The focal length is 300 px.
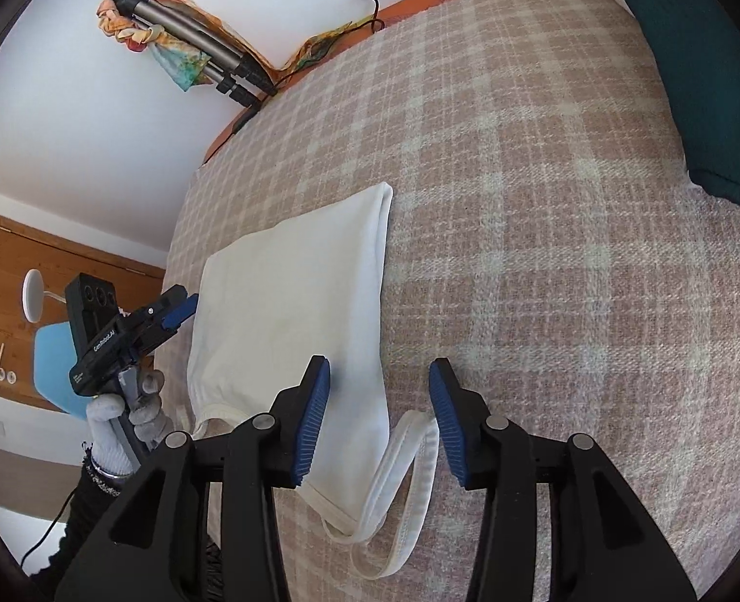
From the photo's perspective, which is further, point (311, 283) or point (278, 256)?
point (278, 256)

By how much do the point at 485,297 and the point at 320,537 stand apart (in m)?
0.161

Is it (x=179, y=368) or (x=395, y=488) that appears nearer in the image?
(x=395, y=488)

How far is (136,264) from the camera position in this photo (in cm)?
127.9

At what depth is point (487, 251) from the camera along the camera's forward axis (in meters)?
0.115

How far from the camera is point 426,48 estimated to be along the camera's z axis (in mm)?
164

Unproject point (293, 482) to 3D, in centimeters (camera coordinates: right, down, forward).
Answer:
(-1.9, 4.6, 6.4)

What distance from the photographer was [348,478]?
5.03 inches

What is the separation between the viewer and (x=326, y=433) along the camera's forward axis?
0.459 ft

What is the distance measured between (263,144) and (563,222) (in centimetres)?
31.0

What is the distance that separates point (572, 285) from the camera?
3.59 inches

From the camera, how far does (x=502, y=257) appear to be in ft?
0.364

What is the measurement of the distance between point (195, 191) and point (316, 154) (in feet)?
1.248

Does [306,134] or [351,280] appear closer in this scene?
[351,280]

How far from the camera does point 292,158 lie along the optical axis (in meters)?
0.232

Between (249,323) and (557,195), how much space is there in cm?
20.3

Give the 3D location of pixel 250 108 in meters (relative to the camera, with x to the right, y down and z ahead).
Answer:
(-0.178, -0.280, 0.348)
